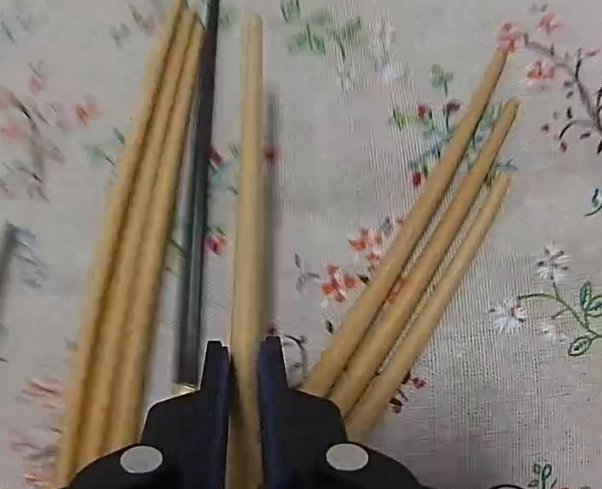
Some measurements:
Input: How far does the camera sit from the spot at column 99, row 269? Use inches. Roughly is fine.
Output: The depth is 6 inches.
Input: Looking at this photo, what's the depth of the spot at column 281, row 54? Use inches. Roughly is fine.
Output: Somewhere near 7 inches.
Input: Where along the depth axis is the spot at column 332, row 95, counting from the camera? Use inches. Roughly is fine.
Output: Its depth is about 7 inches.
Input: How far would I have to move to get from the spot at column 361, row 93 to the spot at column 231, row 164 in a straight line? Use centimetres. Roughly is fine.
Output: 5 centimetres or so.
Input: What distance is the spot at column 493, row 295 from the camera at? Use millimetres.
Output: That's 148 millimetres.
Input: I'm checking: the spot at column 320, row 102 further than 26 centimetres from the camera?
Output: No.
